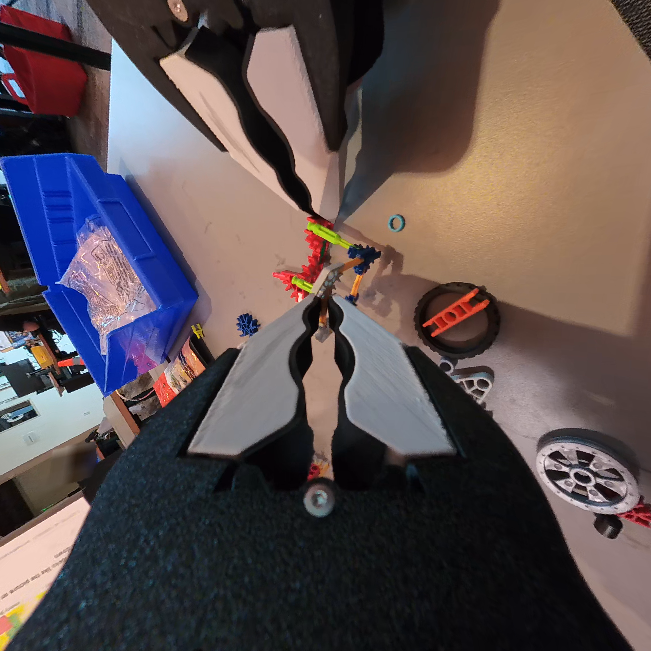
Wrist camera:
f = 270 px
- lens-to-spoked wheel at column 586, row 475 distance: 14.2 centimetres.
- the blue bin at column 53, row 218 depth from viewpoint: 35.0 centimetres.
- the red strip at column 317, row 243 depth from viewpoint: 17.9 centimetres.
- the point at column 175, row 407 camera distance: 7.4 centimetres.
